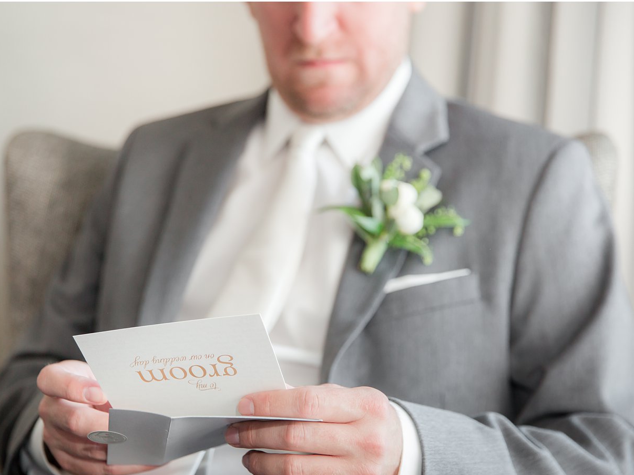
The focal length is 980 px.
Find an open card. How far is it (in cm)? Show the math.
Position in the image: (177, 383)
Endpoints: (89, 436), (272, 348)
Size in pixels = √((272 - 89)² + (436 - 348)²) = 203 px
True size ≈ 15.0 cm
Depth = focal length × true size / size in pixels = 980 × 15.0 / 203 = 72.4 cm
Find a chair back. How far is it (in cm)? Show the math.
Position in the image: (45, 211)
Endpoints: (12, 339), (64, 137)
Size in pixels = √((64 - 12)² + (339 - 137)²) = 209 px
True size ≈ 25.9 cm
Depth = focal length × true size / size in pixels = 980 × 25.9 / 209 = 121.4 cm
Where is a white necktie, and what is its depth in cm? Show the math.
Position in the image: (276, 240)
Endpoints: (247, 313), (319, 128)
Size in pixels = √((319 - 247)² + (313 - 128)²) = 199 px
True size ≈ 20.6 cm
Depth = focal length × true size / size in pixels = 980 × 20.6 / 199 = 101.4 cm
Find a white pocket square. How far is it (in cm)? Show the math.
Position in the image: (422, 280)
Endpoints: (384, 287), (470, 271)
Size in pixels = √((470 - 384)² + (287 - 271)²) = 87 px
True size ≈ 8.5 cm
Depth = focal length × true size / size in pixels = 980 × 8.5 / 87 = 95.7 cm
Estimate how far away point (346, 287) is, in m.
0.96
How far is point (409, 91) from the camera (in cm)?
107.8
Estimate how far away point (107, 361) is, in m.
0.72
